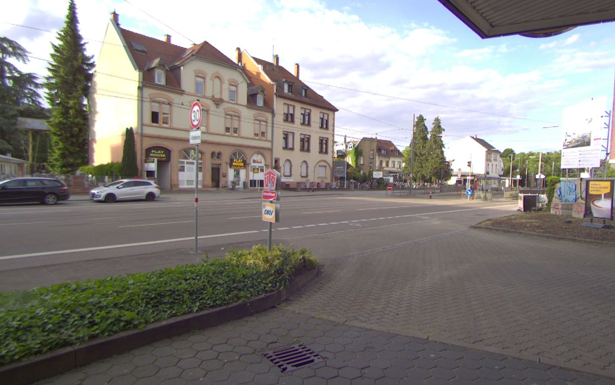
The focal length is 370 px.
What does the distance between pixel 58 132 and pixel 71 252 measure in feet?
127

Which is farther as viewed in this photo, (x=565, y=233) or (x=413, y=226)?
(x=413, y=226)

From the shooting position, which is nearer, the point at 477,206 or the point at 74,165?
the point at 477,206

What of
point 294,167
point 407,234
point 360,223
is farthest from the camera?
point 294,167

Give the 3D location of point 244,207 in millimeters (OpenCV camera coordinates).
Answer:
(-3298, 757, 19425)

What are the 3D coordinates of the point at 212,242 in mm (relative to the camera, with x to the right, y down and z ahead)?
(-2418, 1229, 9413)

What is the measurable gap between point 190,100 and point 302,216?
8.96 m

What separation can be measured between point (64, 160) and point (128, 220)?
1305 inches

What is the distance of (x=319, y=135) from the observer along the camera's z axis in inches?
2044

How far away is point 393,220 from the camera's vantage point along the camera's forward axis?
15816 mm

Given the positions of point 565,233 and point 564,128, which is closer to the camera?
point 565,233

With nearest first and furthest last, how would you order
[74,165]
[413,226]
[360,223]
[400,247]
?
[400,247]
[413,226]
[360,223]
[74,165]

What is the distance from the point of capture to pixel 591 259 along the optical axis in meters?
7.39

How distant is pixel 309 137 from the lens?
49996mm

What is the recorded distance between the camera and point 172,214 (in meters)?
15.4

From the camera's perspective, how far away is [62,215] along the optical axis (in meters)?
14.2

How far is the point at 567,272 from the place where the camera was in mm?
6281

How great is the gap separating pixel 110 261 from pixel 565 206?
2024 cm

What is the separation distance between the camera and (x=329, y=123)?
53129mm

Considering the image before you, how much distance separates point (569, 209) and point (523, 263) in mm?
13036

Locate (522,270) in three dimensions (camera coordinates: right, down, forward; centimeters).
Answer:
(397, 138, 662)

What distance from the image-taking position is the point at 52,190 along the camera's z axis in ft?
72.2

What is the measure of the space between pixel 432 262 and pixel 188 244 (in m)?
5.72
